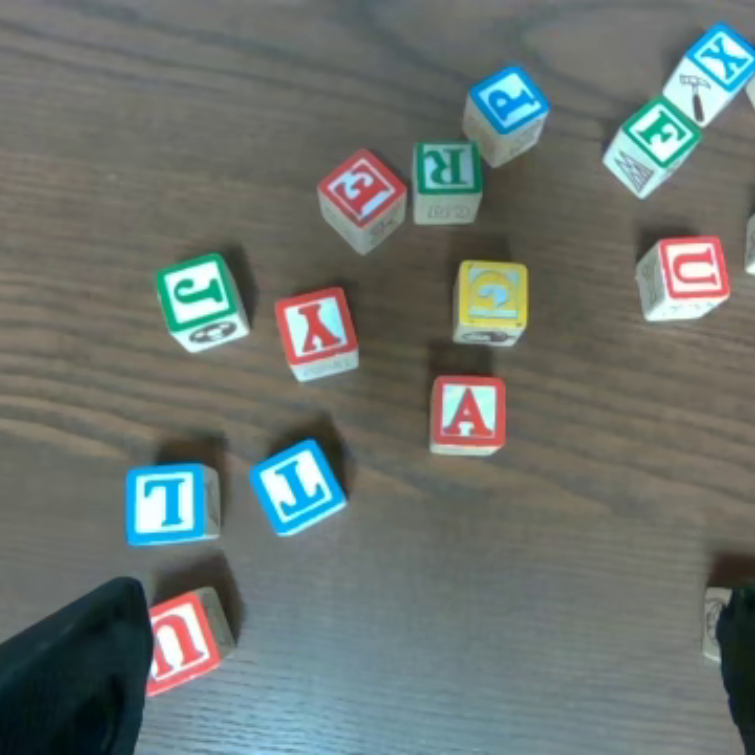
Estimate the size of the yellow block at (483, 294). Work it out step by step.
Physical size ≈ 3.1 cm
Endpoints: (458, 294), (527, 294)
Size in the image = 527 - 458 = 69 px
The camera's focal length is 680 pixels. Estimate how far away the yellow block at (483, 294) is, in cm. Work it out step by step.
Depth = focal length × physical size / size in the image = 680 × 3.1 / 69 = 30.6 cm
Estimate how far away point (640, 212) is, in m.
0.35
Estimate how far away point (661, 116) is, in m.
0.33
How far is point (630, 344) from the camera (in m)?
0.33
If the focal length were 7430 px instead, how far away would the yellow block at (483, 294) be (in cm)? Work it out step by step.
Depth = focal length × physical size / size in the image = 7430 × 3.1 / 69 = 333.8 cm
